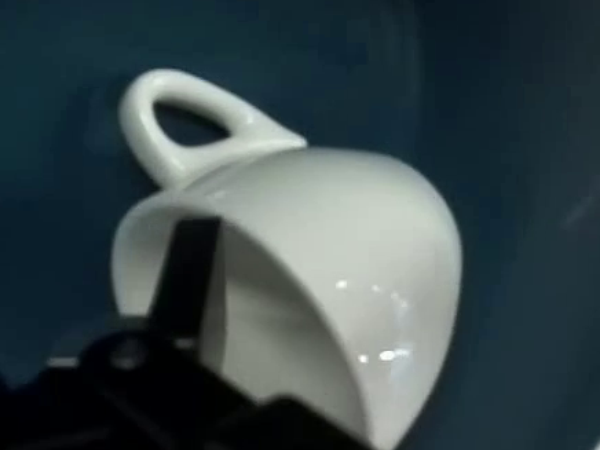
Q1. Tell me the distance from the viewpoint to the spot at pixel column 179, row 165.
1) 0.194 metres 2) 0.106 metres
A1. 1) 0.194 metres

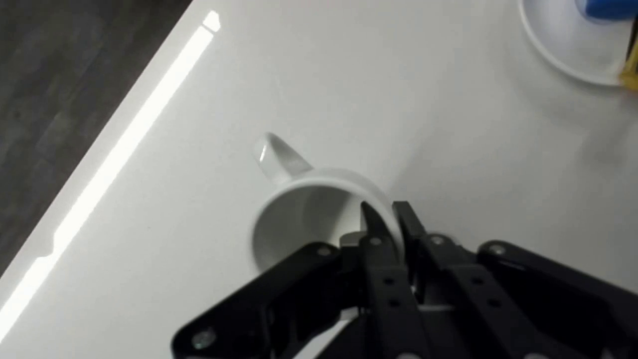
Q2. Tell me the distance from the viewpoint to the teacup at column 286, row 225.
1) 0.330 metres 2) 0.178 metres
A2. 2) 0.178 metres

